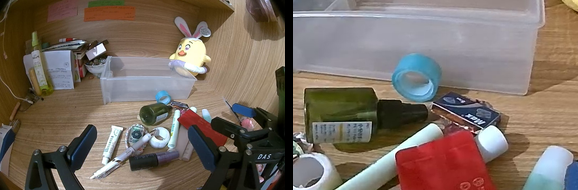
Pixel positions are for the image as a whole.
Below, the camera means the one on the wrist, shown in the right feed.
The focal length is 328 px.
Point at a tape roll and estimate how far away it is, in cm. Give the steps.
Position in the image: (415, 77)
Edges: (394, 68), (438, 87)
Span in the image = sqrt((438 - 394)^2 + (87 - 68)^2) = 48 px
Actual span ≈ 3.9 cm
Distance = focal length * actual span / span in the image = 328 * 3.9 / 48 = 26.7 cm
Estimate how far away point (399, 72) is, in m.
0.266
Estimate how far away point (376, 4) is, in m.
0.426
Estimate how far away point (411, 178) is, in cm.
18.9
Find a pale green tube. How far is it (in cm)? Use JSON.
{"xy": [375, 174], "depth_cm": 20.3}
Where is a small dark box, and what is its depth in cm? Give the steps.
Position in the image: (466, 117)
Edges: (436, 98), (498, 125)
Span in the image = sqrt((498 - 436)^2 + (125 - 98)^2) = 68 px
Actual span ≈ 5.3 cm
Distance = focal length * actual span / span in the image = 328 * 5.3 / 68 = 25.6 cm
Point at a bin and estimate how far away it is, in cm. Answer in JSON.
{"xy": [411, 48], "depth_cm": 26.6}
